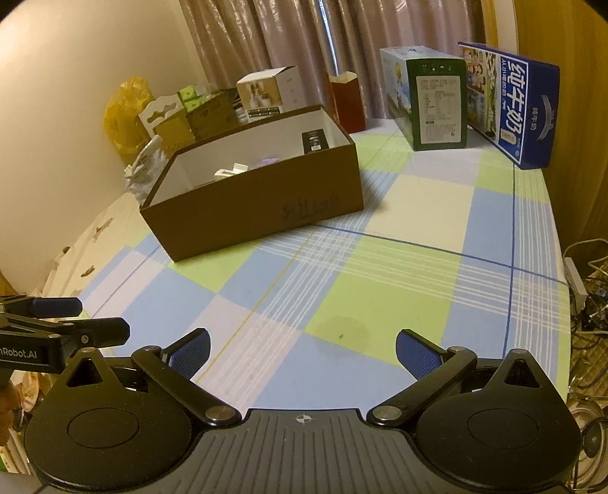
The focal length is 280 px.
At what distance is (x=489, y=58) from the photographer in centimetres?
37.3

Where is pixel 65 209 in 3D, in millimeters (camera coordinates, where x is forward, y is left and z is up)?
(1250, 1443, 323)

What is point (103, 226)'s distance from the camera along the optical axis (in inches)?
53.21

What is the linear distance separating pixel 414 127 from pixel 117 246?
1305 millimetres

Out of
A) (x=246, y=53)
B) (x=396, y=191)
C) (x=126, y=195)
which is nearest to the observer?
(x=396, y=191)

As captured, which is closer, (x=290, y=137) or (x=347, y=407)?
(x=347, y=407)

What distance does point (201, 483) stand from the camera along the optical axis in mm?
35

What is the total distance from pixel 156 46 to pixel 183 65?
0.284m

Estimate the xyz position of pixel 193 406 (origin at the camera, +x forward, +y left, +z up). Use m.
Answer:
(0.058, 0.026, -0.034)

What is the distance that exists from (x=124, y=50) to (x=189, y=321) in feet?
6.325

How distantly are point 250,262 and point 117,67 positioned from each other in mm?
1822

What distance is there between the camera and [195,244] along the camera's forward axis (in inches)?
17.63

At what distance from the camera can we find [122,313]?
0.406m

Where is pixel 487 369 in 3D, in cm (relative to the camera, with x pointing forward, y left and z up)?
(7.5, -6.1, -3.5)

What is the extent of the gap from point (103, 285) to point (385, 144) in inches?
26.88

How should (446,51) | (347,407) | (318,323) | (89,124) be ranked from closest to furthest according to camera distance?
(347,407), (318,323), (446,51), (89,124)

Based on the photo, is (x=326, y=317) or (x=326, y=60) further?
(x=326, y=60)

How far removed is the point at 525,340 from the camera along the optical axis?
0.764 ft

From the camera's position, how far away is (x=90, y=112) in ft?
3.832

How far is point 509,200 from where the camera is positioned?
378mm

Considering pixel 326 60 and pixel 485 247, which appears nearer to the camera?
pixel 485 247

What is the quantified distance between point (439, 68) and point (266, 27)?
1.407 m

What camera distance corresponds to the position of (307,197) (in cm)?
41.4
